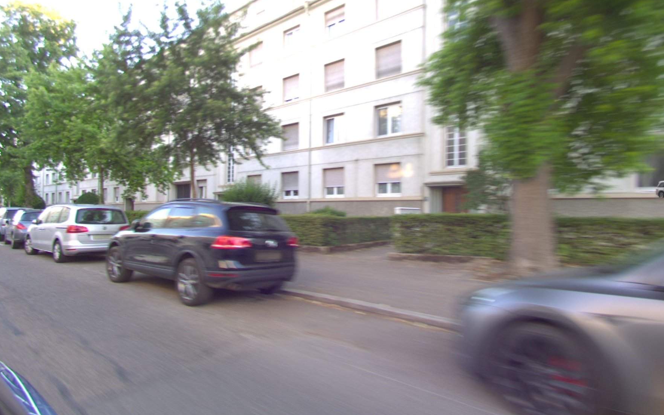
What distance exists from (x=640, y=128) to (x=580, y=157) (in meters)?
2.13

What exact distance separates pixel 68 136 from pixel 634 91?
2473 centimetres

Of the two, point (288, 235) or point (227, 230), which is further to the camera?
point (288, 235)

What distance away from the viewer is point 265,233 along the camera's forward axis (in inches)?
238

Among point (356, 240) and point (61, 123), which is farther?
point (61, 123)

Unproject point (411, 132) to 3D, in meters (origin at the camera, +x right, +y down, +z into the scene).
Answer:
(3.85, -3.52, 18.27)

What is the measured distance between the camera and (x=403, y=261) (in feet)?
33.7

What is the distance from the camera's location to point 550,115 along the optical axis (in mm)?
7103

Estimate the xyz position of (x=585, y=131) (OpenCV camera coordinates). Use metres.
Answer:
(5.95, -1.74, 8.99)

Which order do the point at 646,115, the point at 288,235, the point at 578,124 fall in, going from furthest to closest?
1. the point at 578,124
2. the point at 646,115
3. the point at 288,235

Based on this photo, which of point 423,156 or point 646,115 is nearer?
point 646,115

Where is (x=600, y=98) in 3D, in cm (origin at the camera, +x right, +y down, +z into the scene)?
(572, -225, 814)

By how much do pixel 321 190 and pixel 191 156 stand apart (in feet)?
25.0

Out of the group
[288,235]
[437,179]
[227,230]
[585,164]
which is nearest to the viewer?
[227,230]

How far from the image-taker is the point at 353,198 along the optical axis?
20391 mm

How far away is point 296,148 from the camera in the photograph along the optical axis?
23663 millimetres

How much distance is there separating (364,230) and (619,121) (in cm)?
888

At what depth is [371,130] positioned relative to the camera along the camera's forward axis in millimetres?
19834

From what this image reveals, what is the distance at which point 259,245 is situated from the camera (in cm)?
606

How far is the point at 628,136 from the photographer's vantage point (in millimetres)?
7213

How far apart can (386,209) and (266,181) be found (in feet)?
31.3

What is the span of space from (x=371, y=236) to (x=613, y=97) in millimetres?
8611

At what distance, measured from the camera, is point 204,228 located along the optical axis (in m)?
6.03
